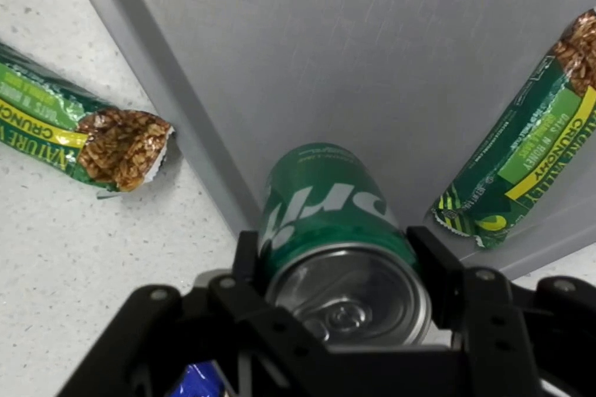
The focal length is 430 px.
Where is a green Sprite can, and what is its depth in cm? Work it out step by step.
Location: (337, 254)
Opposite edges: (261, 258), (404, 237)
Size in pixels = sqrt((404 - 261)^2 + (258 - 237)^2) = 145 px
True size ≈ 4.9 cm
Depth = focal length * true size / size in pixels = 430 * 4.9 / 145 = 14.5 cm
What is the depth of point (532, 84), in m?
0.229
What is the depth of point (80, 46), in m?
0.221
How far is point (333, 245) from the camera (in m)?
0.134
